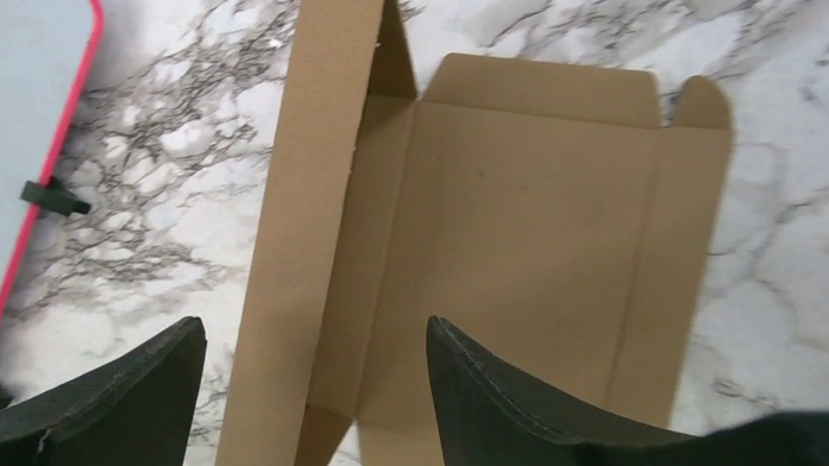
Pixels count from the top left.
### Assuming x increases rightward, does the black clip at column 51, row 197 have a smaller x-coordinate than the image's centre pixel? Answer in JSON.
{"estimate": "yes"}

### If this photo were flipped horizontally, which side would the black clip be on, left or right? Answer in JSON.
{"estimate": "right"}

